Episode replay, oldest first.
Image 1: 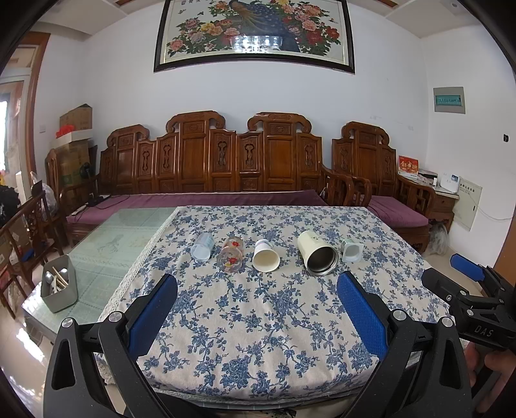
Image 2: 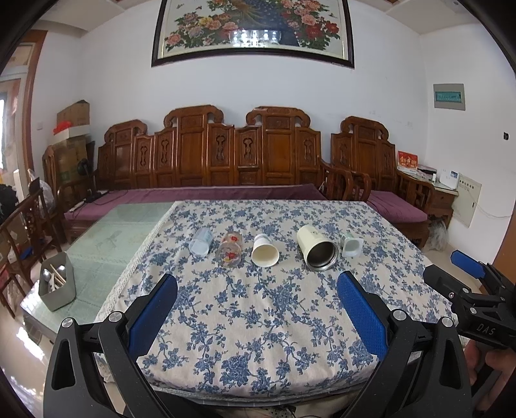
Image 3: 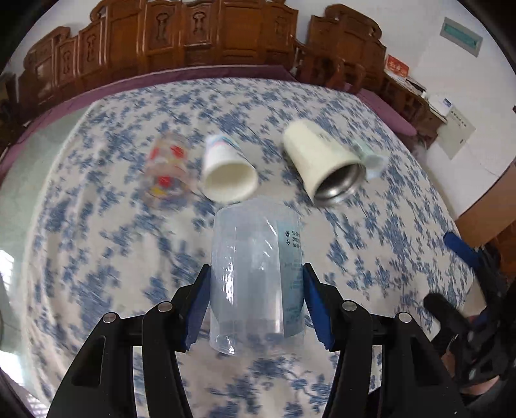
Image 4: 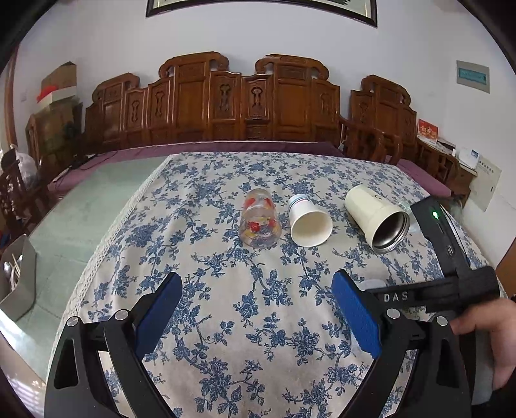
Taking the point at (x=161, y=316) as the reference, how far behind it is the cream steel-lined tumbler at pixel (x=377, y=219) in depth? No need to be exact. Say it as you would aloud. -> one hundred ninety-nine millimetres
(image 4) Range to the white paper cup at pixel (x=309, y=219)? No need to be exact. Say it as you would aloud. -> three hundred five millimetres
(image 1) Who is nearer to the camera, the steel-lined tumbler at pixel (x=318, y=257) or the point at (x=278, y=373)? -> the point at (x=278, y=373)
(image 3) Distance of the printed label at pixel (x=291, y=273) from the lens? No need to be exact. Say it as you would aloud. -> ninety-five millimetres
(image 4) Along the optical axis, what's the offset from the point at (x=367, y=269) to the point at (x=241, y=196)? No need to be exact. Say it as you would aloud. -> one hundred sixty-four millimetres
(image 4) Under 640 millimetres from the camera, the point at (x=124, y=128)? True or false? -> false
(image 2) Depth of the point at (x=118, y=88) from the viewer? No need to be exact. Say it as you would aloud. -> one thousand two hundred forty-seven millimetres
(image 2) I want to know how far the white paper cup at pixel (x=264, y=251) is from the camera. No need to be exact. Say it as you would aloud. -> five hundred three millimetres
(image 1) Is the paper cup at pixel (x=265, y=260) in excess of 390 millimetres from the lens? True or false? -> true
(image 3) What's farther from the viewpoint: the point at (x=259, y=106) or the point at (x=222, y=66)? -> the point at (x=222, y=66)
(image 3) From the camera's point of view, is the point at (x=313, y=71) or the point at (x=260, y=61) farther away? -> the point at (x=260, y=61)
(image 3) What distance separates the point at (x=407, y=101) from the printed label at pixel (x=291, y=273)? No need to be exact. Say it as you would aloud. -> one thousand five hundred ninety millimetres
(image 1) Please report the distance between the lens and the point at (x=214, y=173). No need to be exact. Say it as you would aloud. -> one thousand five hundred thirty-seven millimetres
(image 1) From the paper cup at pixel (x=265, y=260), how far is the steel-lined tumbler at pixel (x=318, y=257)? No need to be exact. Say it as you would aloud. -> one hundred forty-five millimetres
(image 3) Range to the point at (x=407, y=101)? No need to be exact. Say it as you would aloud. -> nine hundred seventeen millimetres
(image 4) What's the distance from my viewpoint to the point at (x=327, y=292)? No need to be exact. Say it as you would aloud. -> two hundred fifty-two millimetres
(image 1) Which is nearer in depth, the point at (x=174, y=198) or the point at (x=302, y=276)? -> the point at (x=302, y=276)
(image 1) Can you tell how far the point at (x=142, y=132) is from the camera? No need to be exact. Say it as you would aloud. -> one thousand four hundred forty-four millimetres
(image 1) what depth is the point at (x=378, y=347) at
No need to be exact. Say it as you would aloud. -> fifty-nine millimetres
